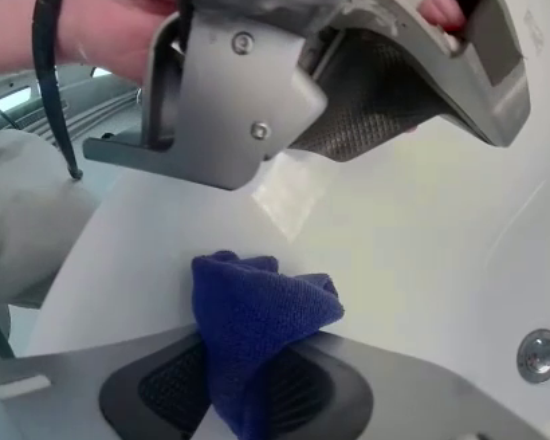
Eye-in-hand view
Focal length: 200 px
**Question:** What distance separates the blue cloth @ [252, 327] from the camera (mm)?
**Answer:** 60 millimeters.

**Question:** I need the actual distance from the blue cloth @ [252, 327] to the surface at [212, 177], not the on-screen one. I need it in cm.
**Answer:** 5.9 centimeters.

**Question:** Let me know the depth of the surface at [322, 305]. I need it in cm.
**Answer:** 7.0 centimeters.

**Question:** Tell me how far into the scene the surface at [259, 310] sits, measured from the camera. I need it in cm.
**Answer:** 6.3 centimeters.

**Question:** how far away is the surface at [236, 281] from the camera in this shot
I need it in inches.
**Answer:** 2.7 inches.

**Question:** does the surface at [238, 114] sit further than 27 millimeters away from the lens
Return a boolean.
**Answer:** True

